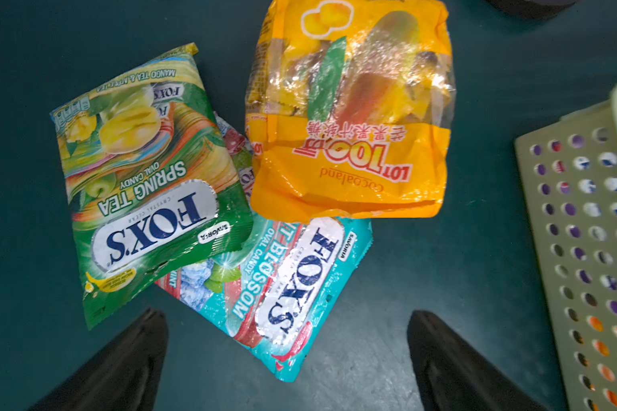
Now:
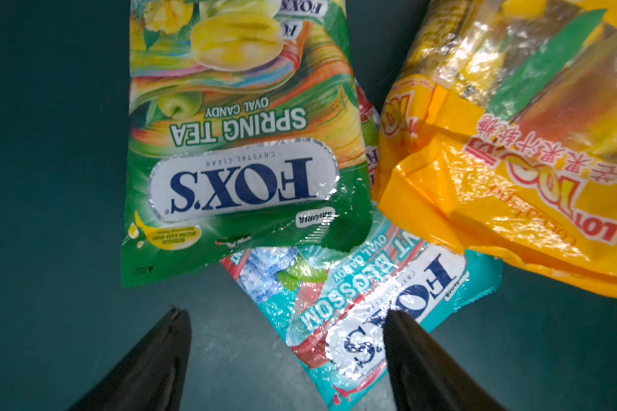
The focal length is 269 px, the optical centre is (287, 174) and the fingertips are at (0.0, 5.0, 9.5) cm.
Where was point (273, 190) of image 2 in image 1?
[175, 223]
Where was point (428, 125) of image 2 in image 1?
[271, 142]
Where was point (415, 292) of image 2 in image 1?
[308, 262]
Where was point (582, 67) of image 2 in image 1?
[354, 72]
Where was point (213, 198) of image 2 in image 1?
[136, 243]
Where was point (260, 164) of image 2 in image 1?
[162, 208]
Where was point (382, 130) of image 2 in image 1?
[251, 154]
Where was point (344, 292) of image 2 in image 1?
[258, 280]
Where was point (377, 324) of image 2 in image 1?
[289, 295]
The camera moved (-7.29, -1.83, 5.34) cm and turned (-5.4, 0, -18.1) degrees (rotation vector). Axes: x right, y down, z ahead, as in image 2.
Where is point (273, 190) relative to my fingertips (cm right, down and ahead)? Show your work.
Match in image 1: (175, 223)
Lens distortion: small
Corrected for the turn = (175, 223) rotated by (5.4, 0, 18.1) degrees = (170, 161)
Shift in x = 170 - 273 = -103 px
Pixels from centre = 170 - 287 = -117 px
Depth = (focal length * move right - pixels from centre * move ahead) / shift = (269 * (-7.29) - (-117) * 5.34) / (-103) = (-1961.01 - (-624.78)) / (-103) = -1336.23 / (-103) = 13.0 cm
Right of the camera = (x - centre x) * depth / focal length = (273 - 287) * 13.0 / 269 = -0.7 cm
Down from the camera = (y - centre y) * depth / focal length = (190 - 174) * 13.0 / 269 = 0.8 cm
From the fingertips = (right, down, depth) - fingertips = (-0.7, 0.8, 13.0) - (0.0, 5.0, 9.5) = (-0.7, -4.2, 3.5) cm
If I closed now, would that point be between the fingertips? no
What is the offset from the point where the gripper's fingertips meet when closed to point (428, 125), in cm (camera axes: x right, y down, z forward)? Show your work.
Match in image 1: (271, 142)
Lens distortion: small
Corrected for the turn = (271, 142) rotated by (5.4, 0, 18.1) degrees = (286, 113)
Shift in x = 286 - 428 = -142 px
Pixels from centre = 286 - 287 = -1 px
Depth = (focal length * move right - pixels from centre * move ahead) / shift = (269 * (-7.29) - (-1) * 5.34) / (-142) = (-1961.01 - (-5.34)) / (-142) = -1955.67 / (-142) = 13.8 cm
Right of the camera ≈ 7.3 cm
Down from the camera ≈ -2.3 cm
From the fingertips = (right, down, depth) - fingertips = (7.3, -2.3, 13.8) - (0.0, 5.0, 9.5) = (7.3, -7.3, 4.3) cm
If I closed now, would that point be between the fingertips? no
